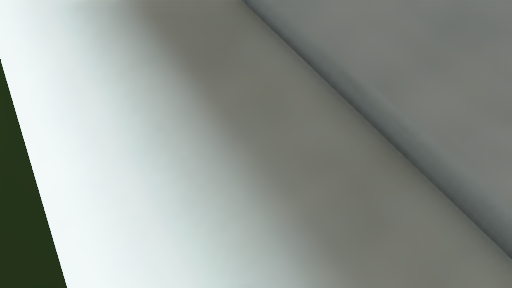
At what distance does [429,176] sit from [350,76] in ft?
0.165

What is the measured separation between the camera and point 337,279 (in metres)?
0.129

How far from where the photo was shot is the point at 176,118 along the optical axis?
177mm

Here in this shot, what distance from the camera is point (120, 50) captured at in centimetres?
20.9

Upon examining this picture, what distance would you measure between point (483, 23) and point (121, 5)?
0.185 m

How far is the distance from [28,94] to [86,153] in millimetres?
56

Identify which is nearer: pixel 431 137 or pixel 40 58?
pixel 431 137

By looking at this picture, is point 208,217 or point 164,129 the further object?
point 164,129

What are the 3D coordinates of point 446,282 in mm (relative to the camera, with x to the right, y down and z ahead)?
(58, 42, 124)

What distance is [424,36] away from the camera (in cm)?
17.0

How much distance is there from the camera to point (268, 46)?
195 mm

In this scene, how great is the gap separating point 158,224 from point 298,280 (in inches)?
2.15

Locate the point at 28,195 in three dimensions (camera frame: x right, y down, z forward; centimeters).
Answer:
(-3.4, 0.8, 6.0)

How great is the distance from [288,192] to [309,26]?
0.264 feet

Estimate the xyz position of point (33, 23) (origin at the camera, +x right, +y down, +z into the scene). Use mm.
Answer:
(-128, -70, 234)

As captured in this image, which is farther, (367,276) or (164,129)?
(164,129)

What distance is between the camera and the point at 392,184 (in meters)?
0.145

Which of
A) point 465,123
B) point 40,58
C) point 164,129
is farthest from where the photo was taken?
point 40,58

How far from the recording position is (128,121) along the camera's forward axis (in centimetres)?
18.0

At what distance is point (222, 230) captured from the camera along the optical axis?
144mm

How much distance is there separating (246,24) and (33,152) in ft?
0.382

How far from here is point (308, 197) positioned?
0.480ft

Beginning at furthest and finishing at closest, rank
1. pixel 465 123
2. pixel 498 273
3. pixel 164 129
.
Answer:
pixel 164 129 → pixel 465 123 → pixel 498 273
